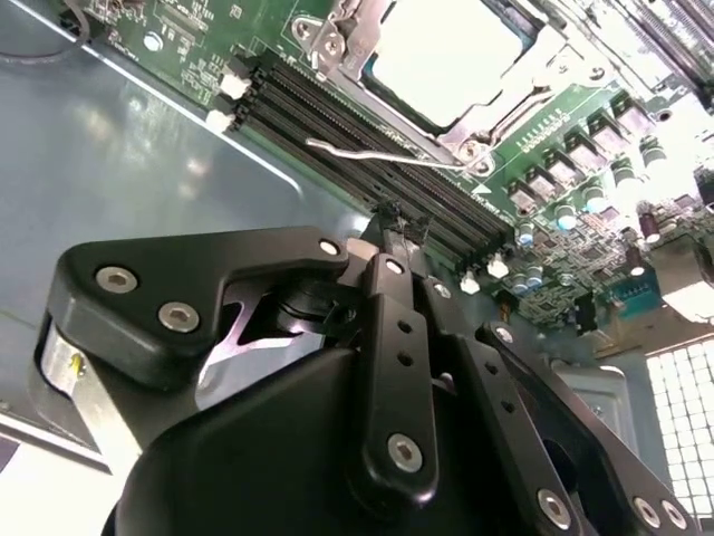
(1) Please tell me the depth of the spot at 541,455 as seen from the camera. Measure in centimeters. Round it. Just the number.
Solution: 7
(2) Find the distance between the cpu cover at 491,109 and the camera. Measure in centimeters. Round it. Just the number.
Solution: 17
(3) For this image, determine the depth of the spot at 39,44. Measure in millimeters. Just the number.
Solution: 181
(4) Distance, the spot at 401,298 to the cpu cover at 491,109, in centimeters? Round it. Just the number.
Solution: 10
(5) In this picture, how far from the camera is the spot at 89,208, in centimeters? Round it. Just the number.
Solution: 16
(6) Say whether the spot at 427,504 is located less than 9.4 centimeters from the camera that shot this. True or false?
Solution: true
